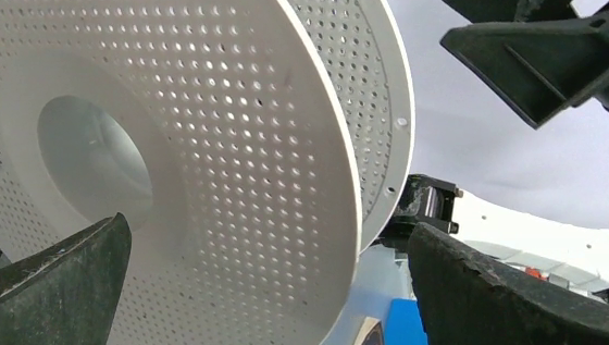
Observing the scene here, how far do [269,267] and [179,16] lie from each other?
7.5 cm

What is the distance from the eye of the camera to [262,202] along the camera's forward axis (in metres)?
0.13

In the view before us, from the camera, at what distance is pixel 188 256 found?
15.4cm

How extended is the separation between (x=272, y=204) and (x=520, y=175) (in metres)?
0.80

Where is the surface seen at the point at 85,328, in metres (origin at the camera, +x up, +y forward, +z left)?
(-0.038, 0.111, 0.054)

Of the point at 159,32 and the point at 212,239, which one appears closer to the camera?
the point at 159,32

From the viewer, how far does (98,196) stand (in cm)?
17.4

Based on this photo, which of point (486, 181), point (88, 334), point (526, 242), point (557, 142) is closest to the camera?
point (88, 334)

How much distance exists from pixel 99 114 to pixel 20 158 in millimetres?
44

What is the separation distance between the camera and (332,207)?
123mm

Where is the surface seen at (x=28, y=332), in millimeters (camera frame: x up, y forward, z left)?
(-30, 85, 52)

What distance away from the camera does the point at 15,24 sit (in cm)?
14.1

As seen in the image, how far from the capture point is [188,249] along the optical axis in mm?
153

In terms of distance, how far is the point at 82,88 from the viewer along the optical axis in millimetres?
142

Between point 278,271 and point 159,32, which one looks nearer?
point 159,32

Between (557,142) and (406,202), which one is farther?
(557,142)

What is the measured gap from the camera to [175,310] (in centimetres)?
17.0

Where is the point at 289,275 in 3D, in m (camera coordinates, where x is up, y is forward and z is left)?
(-0.030, 0.139, 0.005)

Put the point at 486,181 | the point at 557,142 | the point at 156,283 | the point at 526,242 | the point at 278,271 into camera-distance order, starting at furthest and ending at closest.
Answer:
the point at 486,181
the point at 557,142
the point at 526,242
the point at 156,283
the point at 278,271

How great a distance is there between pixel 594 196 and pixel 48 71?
864mm

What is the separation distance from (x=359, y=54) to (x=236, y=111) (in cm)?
6.3

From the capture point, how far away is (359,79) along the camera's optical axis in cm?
17.0

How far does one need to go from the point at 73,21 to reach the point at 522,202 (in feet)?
2.83
